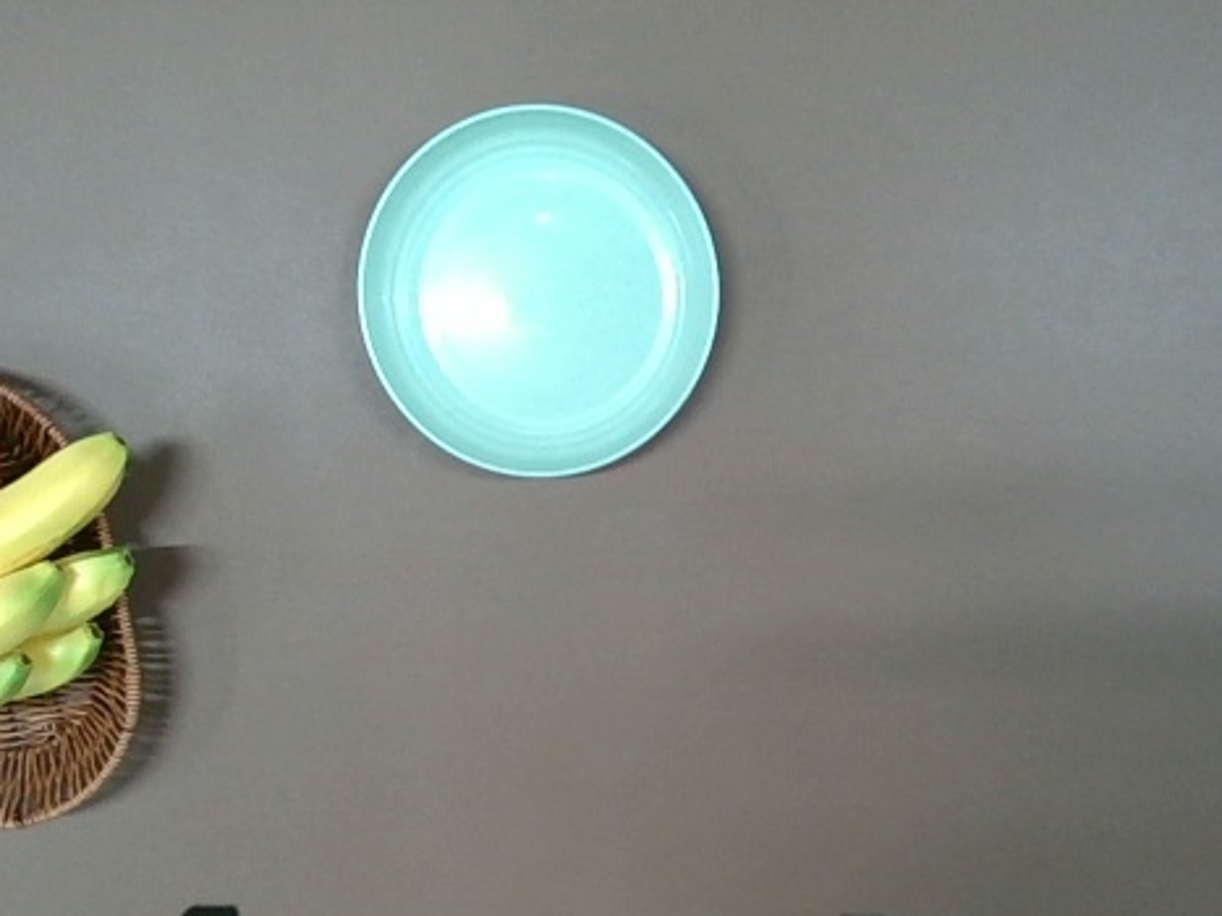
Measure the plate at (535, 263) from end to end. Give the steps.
Real size ≈ 19.8 cm
Opposite edges: (539, 105), (539, 475)
Apparent size = 475 - 105 = 370 px
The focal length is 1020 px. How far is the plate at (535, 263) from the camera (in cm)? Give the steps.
Distance from the camera = focal length · real size / apparent size = 1020 · 19.8 / 370 = 54.6 cm
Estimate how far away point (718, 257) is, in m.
0.574
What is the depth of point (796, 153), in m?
0.563
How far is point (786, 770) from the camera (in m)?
0.634
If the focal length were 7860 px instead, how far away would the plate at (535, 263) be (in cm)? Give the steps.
Distance from the camera = focal length · real size / apparent size = 7860 · 19.8 / 370 = 420.6 cm
